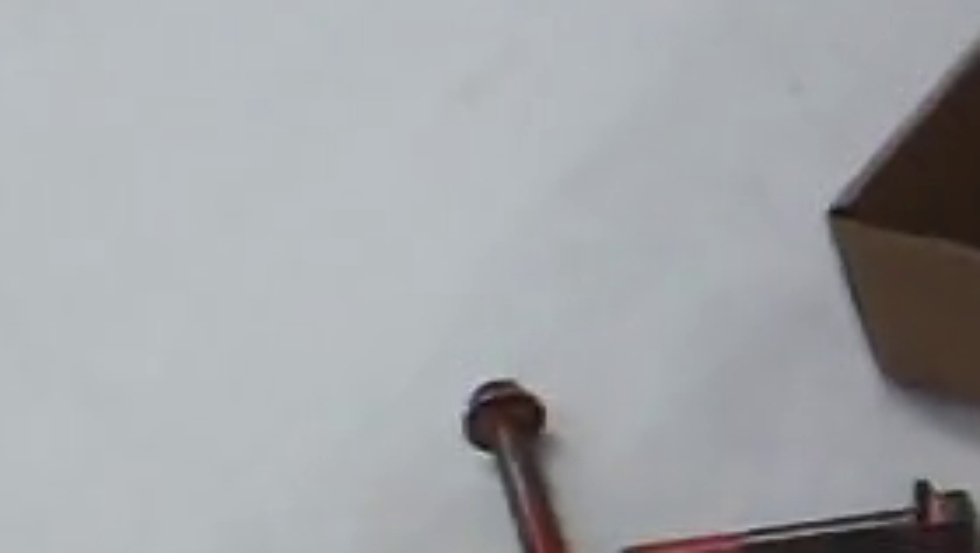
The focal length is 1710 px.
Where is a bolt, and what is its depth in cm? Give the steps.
Pixel: (939, 537)
Edges: (644, 542), (979, 526)
Span in the image = sqrt((979 - 644)^2 + (542 - 526)^2) = 335 px
True span ≈ 6.8 cm
Distance = focal length * true span / span in the image = 1710 * 6.8 / 335 = 34.7 cm
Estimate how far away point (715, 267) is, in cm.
42.9
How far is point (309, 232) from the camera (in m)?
0.51
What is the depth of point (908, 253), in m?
0.36
